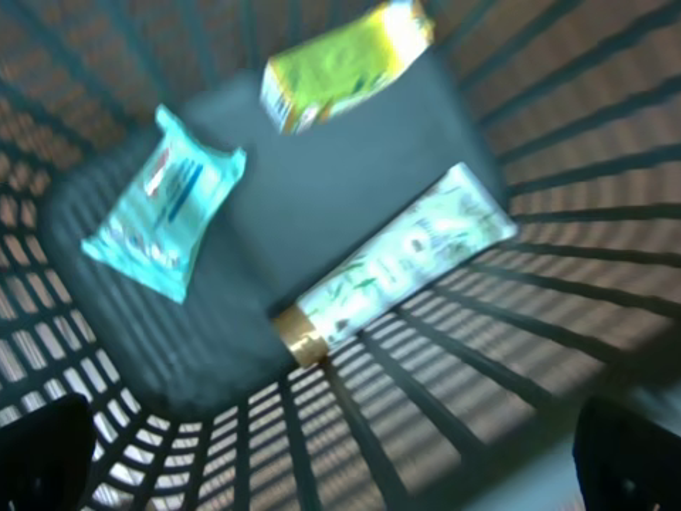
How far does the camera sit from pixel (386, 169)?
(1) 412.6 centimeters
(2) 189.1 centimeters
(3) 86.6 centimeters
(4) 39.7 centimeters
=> (4)
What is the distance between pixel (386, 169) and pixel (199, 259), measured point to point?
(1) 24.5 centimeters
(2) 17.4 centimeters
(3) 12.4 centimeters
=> (2)
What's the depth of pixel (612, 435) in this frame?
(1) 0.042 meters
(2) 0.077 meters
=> (2)
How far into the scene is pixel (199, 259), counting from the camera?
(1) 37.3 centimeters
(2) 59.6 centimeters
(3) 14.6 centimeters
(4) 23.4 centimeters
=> (1)
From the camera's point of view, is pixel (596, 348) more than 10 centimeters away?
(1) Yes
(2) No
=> (1)
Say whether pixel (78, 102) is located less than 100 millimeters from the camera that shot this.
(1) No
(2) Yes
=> (1)
